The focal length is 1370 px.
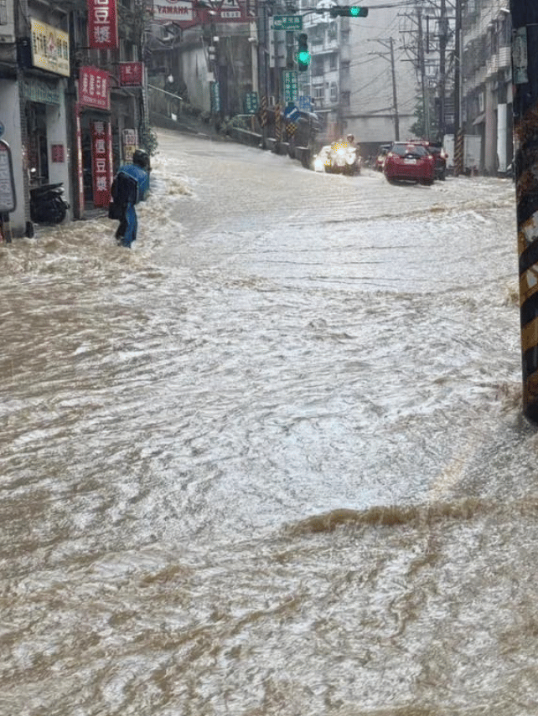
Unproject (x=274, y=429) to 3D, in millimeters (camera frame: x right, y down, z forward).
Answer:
(33, 424, 8126)

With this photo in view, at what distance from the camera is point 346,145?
56.3 metres

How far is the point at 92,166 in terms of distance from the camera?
36.9 meters

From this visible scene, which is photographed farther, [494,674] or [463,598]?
[463,598]

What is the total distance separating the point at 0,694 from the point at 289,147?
56.9 metres

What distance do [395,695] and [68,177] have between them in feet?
95.1

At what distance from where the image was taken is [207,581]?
5.29m

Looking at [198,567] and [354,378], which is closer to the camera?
[198,567]

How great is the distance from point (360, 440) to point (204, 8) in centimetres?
5055

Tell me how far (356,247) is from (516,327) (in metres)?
10.3

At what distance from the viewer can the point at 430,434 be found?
7.83 meters

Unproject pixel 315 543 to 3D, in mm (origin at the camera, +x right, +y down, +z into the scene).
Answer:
(198, 787, 5793)

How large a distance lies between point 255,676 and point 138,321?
9.20 metres

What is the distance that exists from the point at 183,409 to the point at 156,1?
44891 millimetres

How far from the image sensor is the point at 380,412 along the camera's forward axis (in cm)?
854

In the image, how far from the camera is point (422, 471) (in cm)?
694

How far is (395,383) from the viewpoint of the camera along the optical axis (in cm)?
951

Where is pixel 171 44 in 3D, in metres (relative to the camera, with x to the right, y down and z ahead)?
(-5.09, -16.40, 72.17)

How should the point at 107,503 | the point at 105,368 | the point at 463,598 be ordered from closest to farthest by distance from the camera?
1. the point at 463,598
2. the point at 107,503
3. the point at 105,368

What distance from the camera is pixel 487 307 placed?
44.4ft

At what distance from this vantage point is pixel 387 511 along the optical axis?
6166 millimetres

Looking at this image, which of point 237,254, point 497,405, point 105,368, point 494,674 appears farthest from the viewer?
point 237,254

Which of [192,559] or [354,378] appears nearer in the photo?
[192,559]
